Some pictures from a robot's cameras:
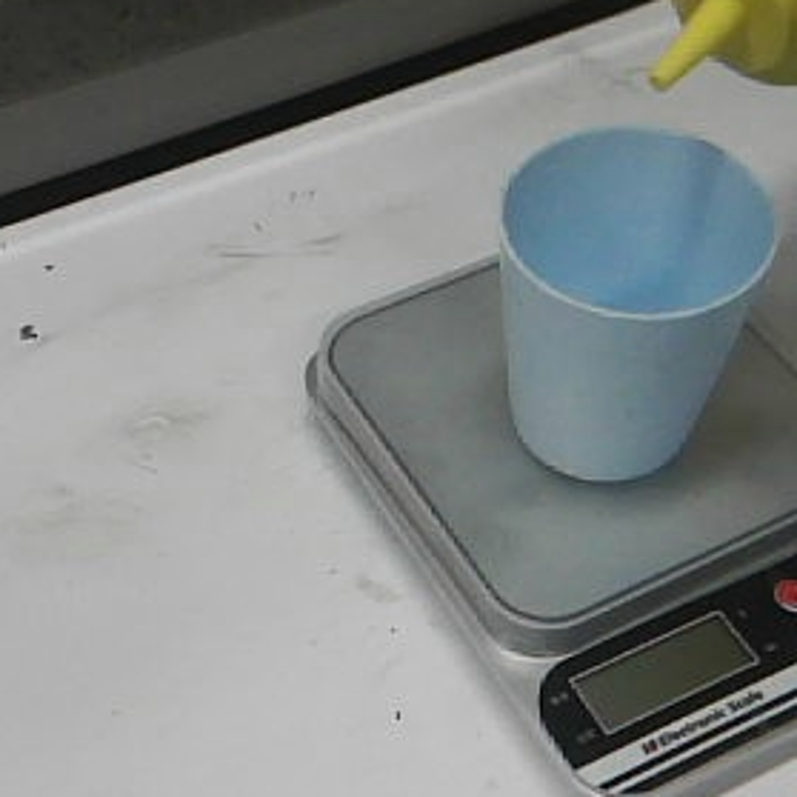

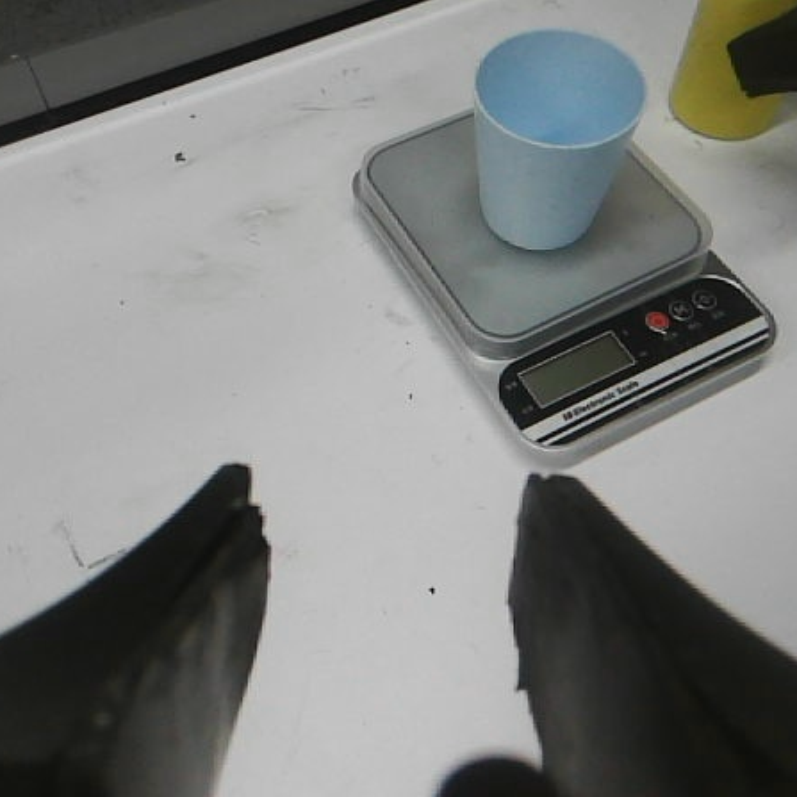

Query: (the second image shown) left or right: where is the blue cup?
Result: Right.
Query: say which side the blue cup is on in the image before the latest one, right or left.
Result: Right.
